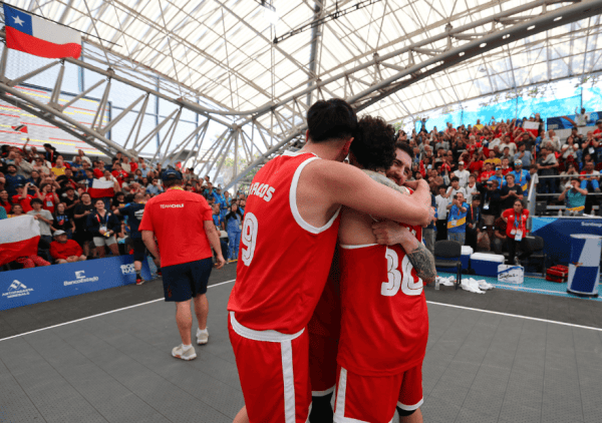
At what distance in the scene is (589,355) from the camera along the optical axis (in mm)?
3312

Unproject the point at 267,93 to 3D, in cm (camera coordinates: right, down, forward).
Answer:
(-194, -681, 1861)

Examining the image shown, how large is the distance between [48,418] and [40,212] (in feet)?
19.3

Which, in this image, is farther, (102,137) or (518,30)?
(102,137)

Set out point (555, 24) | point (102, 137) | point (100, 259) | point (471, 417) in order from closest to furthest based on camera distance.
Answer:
point (471, 417), point (100, 259), point (555, 24), point (102, 137)

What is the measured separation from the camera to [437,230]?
8.70m

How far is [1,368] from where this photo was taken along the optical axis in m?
3.21

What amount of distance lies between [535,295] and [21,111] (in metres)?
24.2

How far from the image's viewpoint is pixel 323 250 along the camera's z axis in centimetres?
129

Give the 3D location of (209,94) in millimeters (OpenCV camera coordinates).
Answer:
(-5853, -7452, 20531)

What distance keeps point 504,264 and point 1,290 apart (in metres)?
9.34

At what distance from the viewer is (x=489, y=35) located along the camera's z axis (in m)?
9.18

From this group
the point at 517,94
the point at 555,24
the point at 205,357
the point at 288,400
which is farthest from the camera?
the point at 517,94

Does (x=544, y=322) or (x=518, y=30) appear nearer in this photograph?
(x=544, y=322)

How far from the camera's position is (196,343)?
3674 mm

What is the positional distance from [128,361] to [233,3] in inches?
594

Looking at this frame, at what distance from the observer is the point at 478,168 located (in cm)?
1027

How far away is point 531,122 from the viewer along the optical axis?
11836 mm

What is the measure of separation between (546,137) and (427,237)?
746cm

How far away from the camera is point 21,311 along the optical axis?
5059 mm

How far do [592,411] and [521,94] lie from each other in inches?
1091

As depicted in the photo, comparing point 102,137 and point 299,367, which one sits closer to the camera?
point 299,367

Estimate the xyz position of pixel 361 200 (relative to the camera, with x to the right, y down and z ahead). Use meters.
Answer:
(0.22, -0.04, 1.18)
